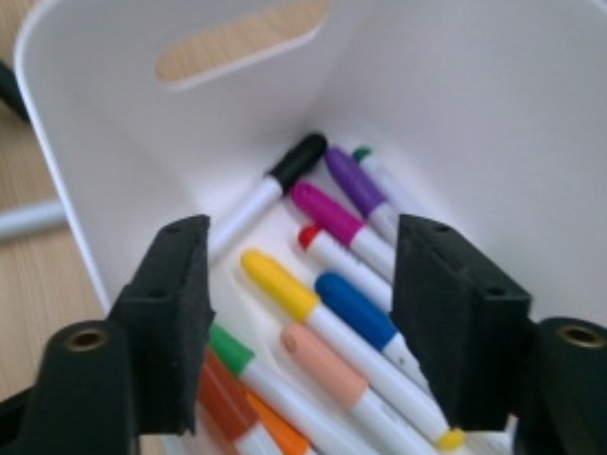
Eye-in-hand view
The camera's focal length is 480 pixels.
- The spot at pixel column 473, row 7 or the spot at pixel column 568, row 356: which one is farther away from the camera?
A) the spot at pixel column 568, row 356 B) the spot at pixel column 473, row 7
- B) the spot at pixel column 473, row 7
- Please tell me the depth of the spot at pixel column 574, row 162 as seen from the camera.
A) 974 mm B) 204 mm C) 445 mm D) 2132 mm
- B) 204 mm
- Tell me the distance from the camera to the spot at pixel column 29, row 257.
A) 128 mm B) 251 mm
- B) 251 mm
